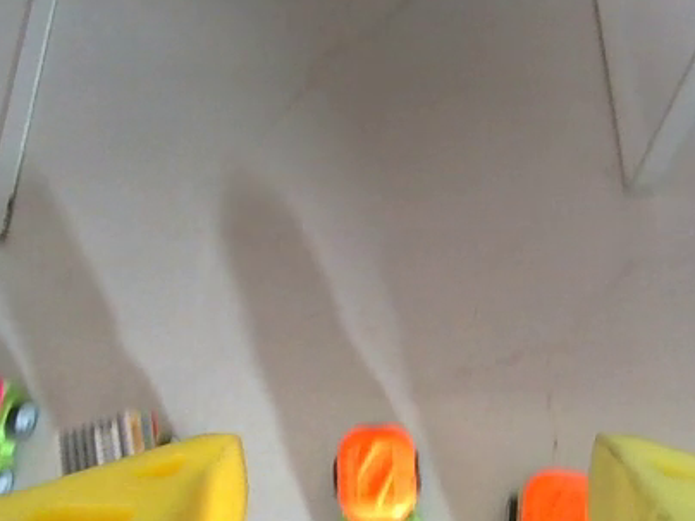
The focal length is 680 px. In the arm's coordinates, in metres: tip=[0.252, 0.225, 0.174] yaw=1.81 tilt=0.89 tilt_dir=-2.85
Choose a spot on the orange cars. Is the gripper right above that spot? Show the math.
Orange cars: at (379, 478)
Where the gripper would land: (446, 505)
Gap right in the picture ≈ -0.020 m
Gap up in the picture ≈ 0.007 m
Picture right, in the arm's axes = (cos(yaw), sin(yaw)) = (cos(1.81), sin(1.81)) = (-0.237, 0.972)
Picture up, in the arm's axes = (-sin(yaw), cos(yaw)) = (-0.972, -0.237)
Move = gap right × picture right + gap up × picture up = -0.020 × (-0.237, 0.972) + 0.007 × (-0.972, -0.237) = (-0.002, -0.021) m
Goal = tip + move = (0.252, 0.225) + (-0.002, -0.021) = (0.250, 0.204) m
Length of the move = √((-0.002)² + (-0.021)²) = 0.021 m
Lined up (within 0.02 m)? 0.021 ≥ 0.02, so no
